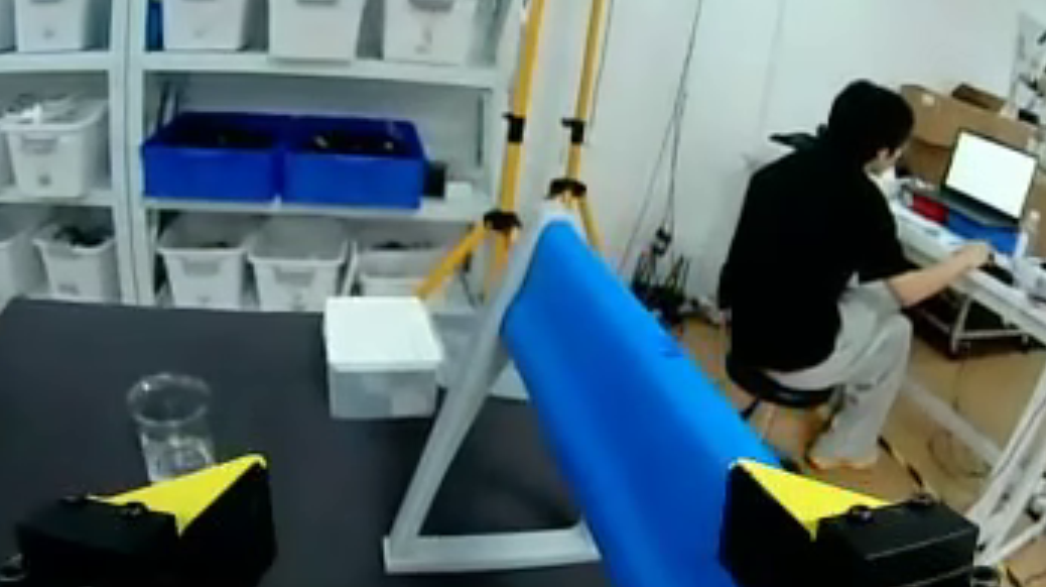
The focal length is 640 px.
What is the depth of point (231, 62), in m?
1.644
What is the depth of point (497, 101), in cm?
229.2
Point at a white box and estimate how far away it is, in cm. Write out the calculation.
Position in the image: (379, 340)
Edges: (328, 360), (439, 360)
Size in the image = 439 − 328 = 111 px
Actual size ≈ 10.1 cm
Depth = focal length × actual size / size in the image = 640 × 10.1 / 111 = 58.2 cm
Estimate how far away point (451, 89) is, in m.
2.334
